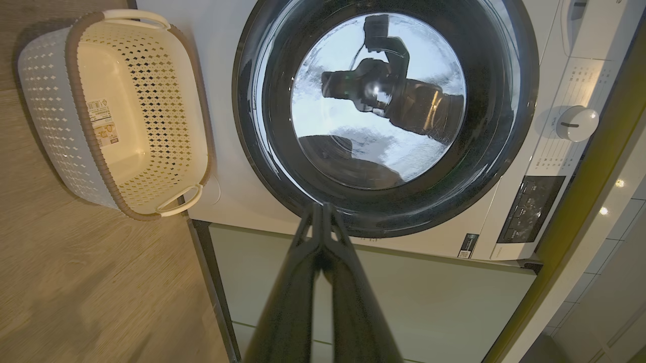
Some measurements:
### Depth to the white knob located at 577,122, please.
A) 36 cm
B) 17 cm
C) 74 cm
A

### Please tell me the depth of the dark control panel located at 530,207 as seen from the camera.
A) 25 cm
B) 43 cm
B

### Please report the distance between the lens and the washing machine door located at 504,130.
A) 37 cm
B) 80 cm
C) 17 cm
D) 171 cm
A

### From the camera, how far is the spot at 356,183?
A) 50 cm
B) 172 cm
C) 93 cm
A

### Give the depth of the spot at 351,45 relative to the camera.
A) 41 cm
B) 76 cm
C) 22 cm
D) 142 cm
A

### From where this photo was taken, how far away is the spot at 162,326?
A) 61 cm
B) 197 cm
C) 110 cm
A

